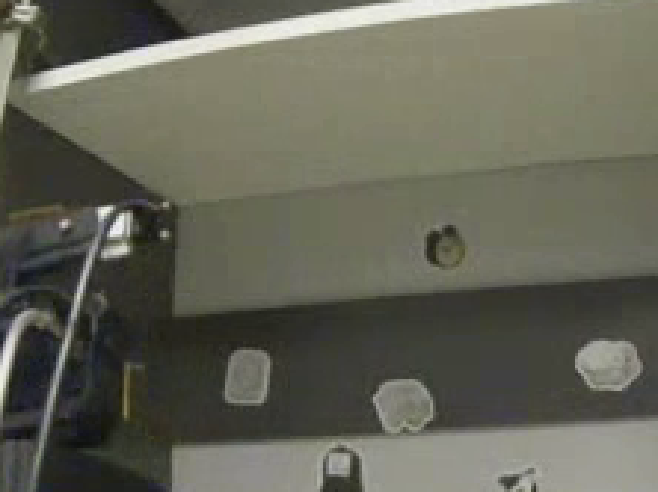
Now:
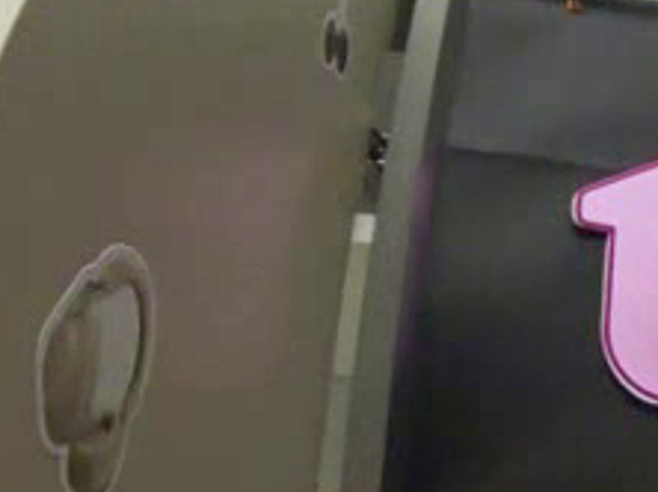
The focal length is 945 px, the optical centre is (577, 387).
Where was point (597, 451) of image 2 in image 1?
out of view
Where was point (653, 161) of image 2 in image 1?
out of view
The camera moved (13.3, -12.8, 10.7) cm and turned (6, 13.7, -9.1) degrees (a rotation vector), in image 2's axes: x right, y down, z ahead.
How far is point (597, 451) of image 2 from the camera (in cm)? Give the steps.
In image 1: out of view, so can't triangulate
Depth ≈ 88.0 cm
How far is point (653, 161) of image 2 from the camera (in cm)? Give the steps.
In image 1: out of view, so can't triangulate
Depth ≈ 99.6 cm
